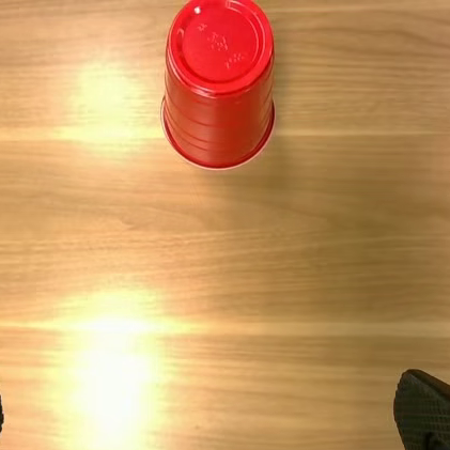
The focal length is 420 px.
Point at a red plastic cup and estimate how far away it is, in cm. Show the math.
Location: (217, 104)
Opposite edges: (166, 84), (272, 84)
Size in pixels = 272 − 166 = 106 px
Real size ≈ 6.7 cm
Depth = focal length × real size / size in pixels = 420 × 6.7 / 106 = 26.5 cm
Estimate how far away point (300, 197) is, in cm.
34.7
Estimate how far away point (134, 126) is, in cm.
35.3
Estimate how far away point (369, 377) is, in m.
0.340
